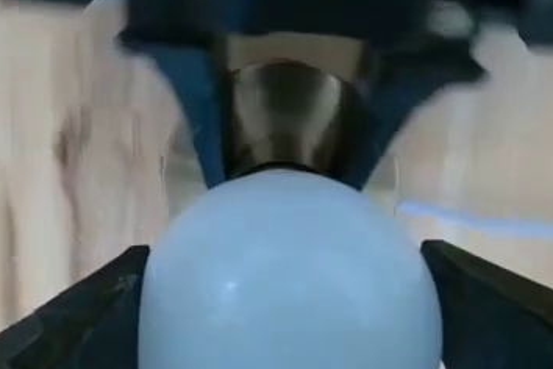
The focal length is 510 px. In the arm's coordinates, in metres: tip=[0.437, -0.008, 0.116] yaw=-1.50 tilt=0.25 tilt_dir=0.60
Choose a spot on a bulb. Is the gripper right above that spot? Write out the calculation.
Bulb: at (291, 315)
Spot straight below the gripper: (291, 274)
Gap right in the picture ≈ 0.001 m
Gap up in the picture ≈ 0.001 m
Picture right, in the arm's axes = (cos(yaw), sin(yaw)) = (cos(-1.50), sin(-1.50)) = (0.071, -0.997)
Picture up, in the arm's axes = (-sin(yaw), cos(yaw)) = (0.997, 0.071)
Move = gap right × picture right + gap up × picture up = 0.001 × (0.071, -0.997) + 0.001 × (0.997, 0.071) = (0.001, -0.001) m
Target = tip + move = (0.437, -0.008) + (0.001, -0.001) = (0.438, -0.009) m
Distance to move = √(0.001² + (-0.001)²) = 0.001 m
Lined up (within 0.02 m)? 0.001 < 0.02, so yes
